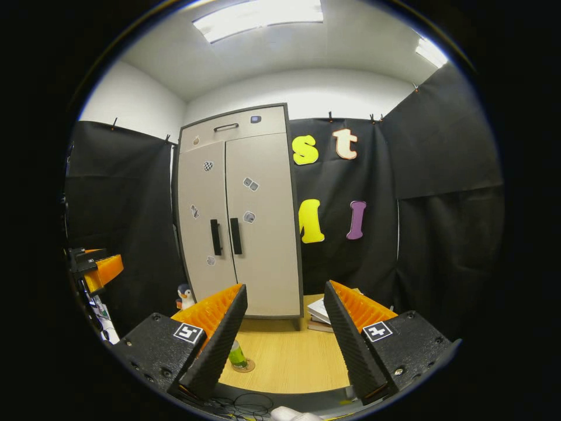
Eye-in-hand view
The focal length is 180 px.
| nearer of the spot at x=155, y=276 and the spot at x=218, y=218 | the spot at x=218, y=218 |
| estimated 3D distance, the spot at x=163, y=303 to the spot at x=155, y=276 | 22.8 centimeters |
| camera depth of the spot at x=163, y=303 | 79.5 centimeters |
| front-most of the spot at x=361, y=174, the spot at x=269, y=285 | the spot at x=269, y=285 |
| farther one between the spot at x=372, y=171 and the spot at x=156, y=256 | the spot at x=372, y=171 |
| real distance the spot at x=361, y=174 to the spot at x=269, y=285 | 99.8 centimeters |
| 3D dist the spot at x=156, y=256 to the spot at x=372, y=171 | 157.3 centimeters |
